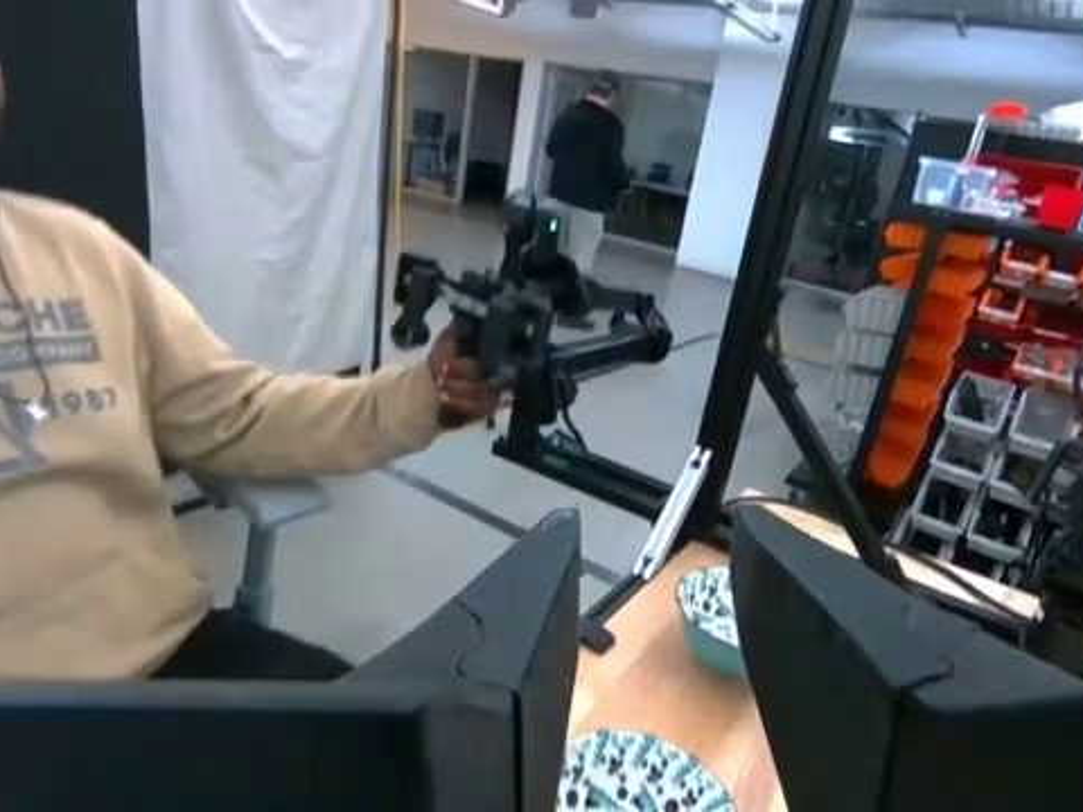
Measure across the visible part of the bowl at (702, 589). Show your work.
Real span ≈ 9.2 cm
Edge pixels: (700, 568), (717, 671)
Span in the image = sqrt((717 - 700)^2 + (671 - 568)^2) = 104 px
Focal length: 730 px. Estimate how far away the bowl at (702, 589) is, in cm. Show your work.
Distance = focal length * real span / span in the image = 730 * 9.2 / 104 = 64.6 cm
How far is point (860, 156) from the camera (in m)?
4.640
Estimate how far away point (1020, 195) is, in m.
2.455
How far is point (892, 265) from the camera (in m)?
2.661
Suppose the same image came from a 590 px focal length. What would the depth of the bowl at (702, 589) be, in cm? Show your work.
Distance = focal length * real span / span in the image = 590 * 9.2 / 104 = 52.2 cm
